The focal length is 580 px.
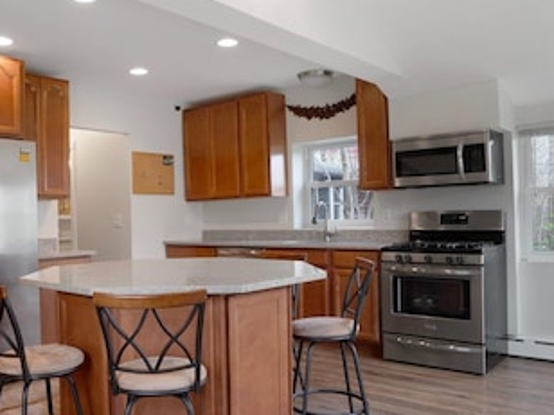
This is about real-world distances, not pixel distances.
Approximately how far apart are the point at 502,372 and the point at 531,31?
7.44 ft

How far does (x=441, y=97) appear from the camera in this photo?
4637 mm

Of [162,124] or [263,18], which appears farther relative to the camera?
[162,124]

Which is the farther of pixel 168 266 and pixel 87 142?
pixel 87 142

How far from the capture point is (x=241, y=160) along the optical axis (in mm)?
5683

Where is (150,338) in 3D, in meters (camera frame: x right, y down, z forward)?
(-0.54, 0.56, 2.40)

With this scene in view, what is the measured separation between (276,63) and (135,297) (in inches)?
129

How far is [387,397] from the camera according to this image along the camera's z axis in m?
3.60

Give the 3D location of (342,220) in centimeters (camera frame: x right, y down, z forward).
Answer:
(59, 12, 561)

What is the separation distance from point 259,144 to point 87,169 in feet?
6.34

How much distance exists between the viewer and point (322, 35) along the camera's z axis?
3.51m

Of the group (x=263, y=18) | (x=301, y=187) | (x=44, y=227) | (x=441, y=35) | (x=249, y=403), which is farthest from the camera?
(x=301, y=187)

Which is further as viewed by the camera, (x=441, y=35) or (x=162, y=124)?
(x=162, y=124)

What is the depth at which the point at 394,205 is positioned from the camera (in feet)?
17.0

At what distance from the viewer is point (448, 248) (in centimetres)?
435

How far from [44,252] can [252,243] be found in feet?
6.39

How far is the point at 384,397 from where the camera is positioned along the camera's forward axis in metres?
3.60

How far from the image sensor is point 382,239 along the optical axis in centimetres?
527

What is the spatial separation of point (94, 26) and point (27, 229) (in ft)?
4.80

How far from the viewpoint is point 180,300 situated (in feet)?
6.32

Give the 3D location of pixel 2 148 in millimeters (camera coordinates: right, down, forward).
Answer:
(-1889, -411, 3764)

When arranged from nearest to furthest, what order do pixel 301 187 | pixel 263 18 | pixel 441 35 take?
1. pixel 263 18
2. pixel 441 35
3. pixel 301 187

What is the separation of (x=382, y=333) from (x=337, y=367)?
1.55 ft
